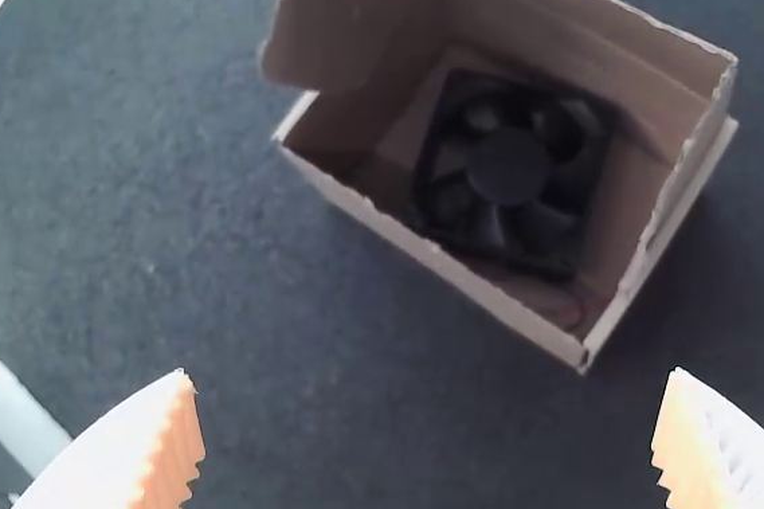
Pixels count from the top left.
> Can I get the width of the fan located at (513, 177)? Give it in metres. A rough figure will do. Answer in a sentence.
The estimated width of the fan located at (513, 177) is 0.09 m.
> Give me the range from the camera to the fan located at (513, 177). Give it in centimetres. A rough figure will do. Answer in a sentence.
Seen from the camera, the fan located at (513, 177) lies at a depth of 37 cm.
